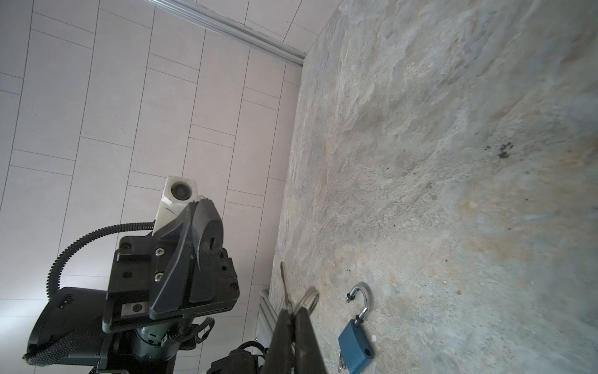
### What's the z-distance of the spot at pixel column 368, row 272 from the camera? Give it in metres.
0.273 m

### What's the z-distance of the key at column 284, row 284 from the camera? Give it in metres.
0.531 m

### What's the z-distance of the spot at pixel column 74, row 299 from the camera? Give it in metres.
0.202 m

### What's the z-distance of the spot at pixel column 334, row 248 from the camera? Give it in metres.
0.354 m

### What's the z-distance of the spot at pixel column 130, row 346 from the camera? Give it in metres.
0.228 m

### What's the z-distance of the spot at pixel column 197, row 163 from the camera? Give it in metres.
0.630 m

